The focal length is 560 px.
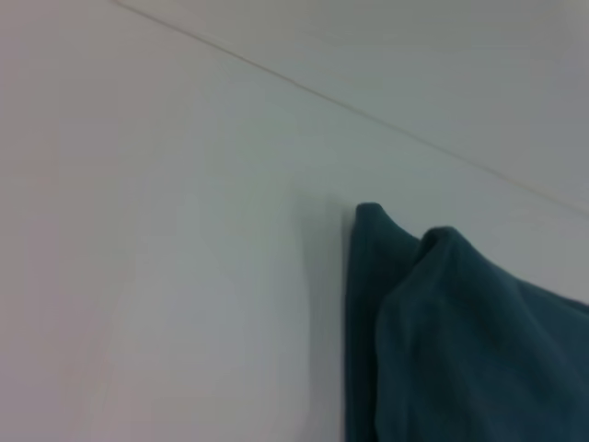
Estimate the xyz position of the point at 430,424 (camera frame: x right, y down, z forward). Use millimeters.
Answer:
(61, 86, 243)

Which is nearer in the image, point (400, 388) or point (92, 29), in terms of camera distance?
point (400, 388)

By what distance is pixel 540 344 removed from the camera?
26.5 cm

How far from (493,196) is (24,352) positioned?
30.1cm

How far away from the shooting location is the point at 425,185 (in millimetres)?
348

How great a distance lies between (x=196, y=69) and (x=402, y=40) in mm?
206

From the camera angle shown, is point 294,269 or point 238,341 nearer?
point 238,341

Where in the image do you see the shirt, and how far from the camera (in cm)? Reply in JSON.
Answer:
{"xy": [460, 342], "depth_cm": 26.2}

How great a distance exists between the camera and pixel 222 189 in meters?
0.268

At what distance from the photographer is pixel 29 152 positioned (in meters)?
0.230

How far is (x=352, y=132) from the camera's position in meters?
0.345

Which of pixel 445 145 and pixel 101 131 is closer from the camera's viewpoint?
pixel 101 131

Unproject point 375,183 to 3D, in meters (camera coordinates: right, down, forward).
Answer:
(0.051, -0.024, 0.326)

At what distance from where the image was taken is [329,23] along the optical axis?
407 mm

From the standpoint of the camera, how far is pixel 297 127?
1.056 feet

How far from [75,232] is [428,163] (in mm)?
230

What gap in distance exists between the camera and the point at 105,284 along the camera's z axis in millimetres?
213
